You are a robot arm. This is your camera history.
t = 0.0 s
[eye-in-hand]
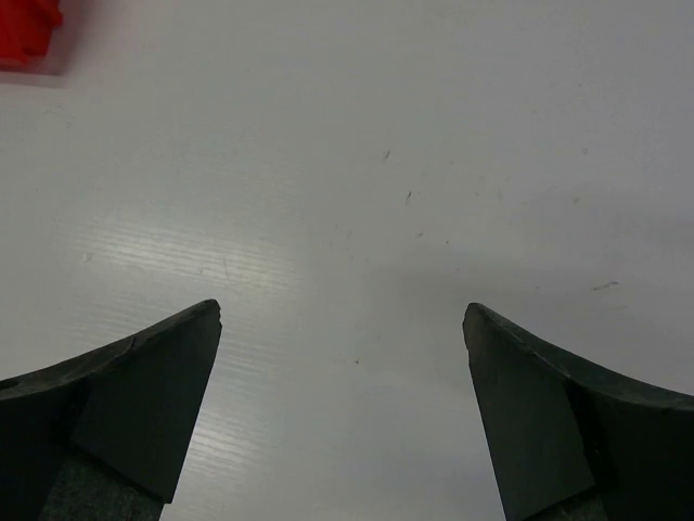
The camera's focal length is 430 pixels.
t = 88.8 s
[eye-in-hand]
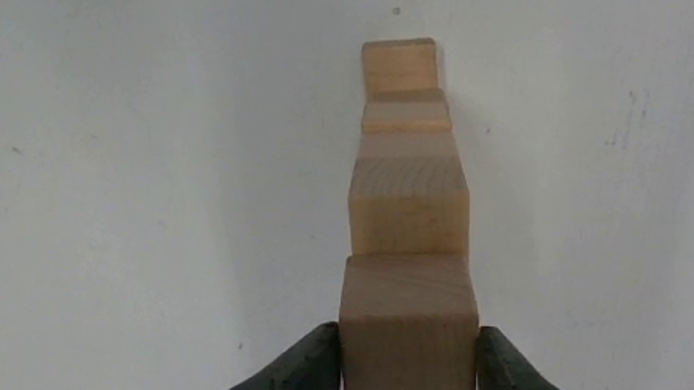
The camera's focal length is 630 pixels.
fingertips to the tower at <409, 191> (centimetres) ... 3.5
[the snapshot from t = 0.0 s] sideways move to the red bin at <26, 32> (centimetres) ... left 25.4
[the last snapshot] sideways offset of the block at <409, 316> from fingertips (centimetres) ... right 0.1
